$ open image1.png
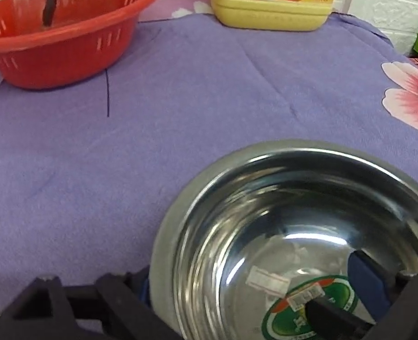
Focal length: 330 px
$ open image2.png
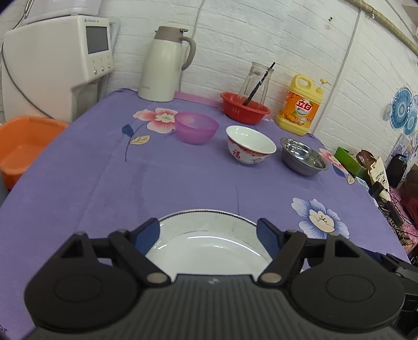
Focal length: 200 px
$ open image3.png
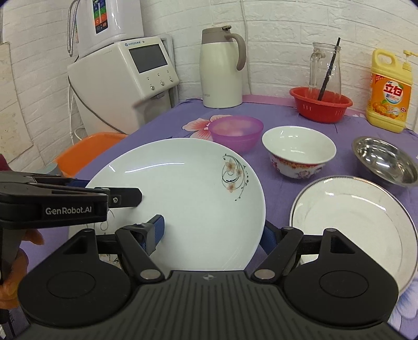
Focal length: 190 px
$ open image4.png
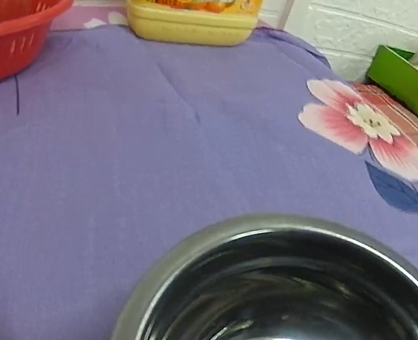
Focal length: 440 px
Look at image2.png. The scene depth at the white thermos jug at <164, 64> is 52 centimetres.
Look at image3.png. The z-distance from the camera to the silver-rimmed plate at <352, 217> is 19 centimetres.
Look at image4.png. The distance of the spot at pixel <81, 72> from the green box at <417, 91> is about 56 centimetres.
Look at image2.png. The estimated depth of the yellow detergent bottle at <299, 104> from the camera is 67 centimetres.
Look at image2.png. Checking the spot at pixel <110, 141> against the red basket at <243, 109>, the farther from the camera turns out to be the red basket at <243, 109>.
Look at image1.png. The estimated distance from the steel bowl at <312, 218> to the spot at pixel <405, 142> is 13 centimetres.
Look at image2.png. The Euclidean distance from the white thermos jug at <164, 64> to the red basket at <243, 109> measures 29 centimetres.
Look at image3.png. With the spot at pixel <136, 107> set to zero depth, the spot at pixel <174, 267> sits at -49 centimetres.
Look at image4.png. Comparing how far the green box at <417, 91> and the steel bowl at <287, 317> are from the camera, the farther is the green box.
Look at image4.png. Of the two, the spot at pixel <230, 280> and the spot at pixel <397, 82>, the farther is the spot at pixel <397, 82>.
